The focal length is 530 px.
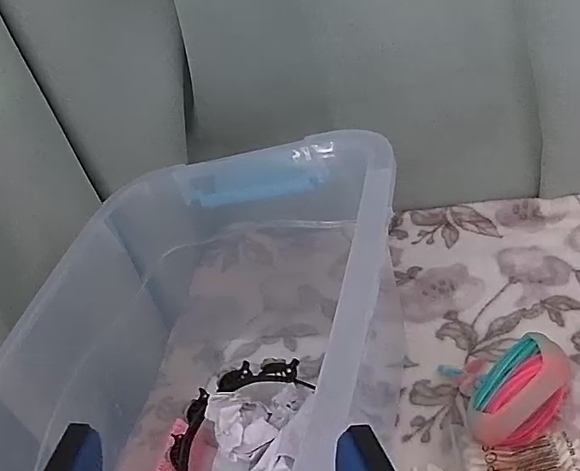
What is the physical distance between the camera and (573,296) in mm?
362

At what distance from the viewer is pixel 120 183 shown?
437 mm

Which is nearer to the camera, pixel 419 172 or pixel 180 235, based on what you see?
pixel 180 235

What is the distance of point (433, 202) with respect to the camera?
0.477 metres

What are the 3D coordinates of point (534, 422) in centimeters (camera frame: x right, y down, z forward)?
(14.6, 10.3, 27.0)

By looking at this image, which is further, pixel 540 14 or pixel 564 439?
pixel 540 14

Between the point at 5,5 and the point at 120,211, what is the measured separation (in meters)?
0.185

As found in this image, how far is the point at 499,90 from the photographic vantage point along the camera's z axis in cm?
38.4

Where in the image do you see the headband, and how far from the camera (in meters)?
(183, 463), 0.325 meters

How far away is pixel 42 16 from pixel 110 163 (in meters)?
0.139

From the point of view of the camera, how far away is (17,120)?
0.346m

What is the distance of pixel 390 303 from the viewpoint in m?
0.324

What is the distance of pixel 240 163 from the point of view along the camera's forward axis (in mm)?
345

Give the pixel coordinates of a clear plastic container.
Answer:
[363,240]

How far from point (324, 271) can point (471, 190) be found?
0.161 m

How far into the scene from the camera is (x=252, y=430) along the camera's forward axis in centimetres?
29.0

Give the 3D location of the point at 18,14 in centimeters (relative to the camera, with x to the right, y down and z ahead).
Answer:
(-19.5, -17.3, 33.4)

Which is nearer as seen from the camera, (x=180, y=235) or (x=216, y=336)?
(x=180, y=235)

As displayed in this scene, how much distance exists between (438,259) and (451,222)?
4.5 centimetres
